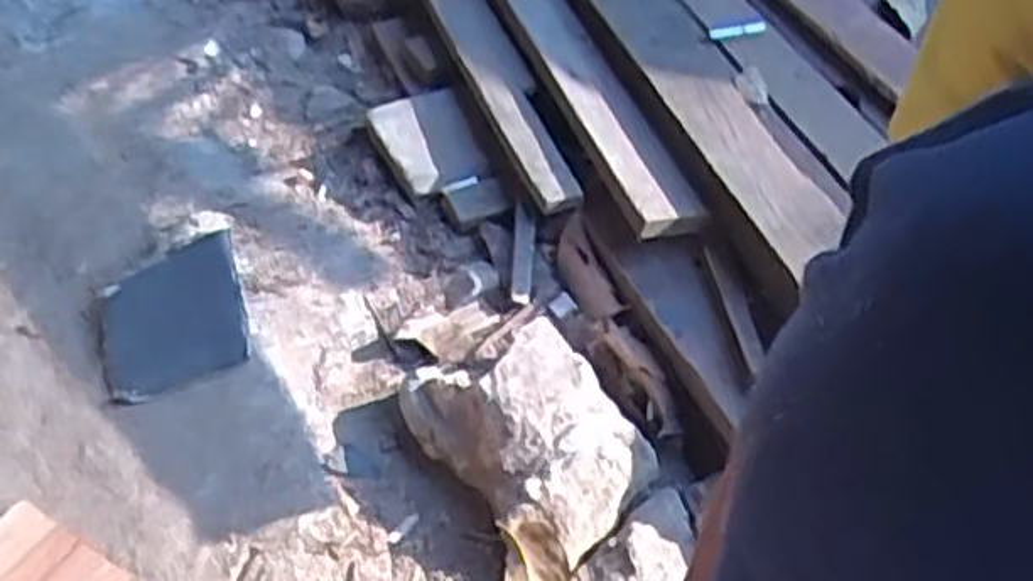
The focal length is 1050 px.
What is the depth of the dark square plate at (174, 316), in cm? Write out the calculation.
Edge pixels: (102, 346), (243, 291)
Real size ≈ 12.0 cm
Size in pixels = √((243 - 102)² + (346 - 291)²) = 151 px
Distance = focal length × real size / size in pixels = 1050 × 12.0 / 151 = 83.4 cm
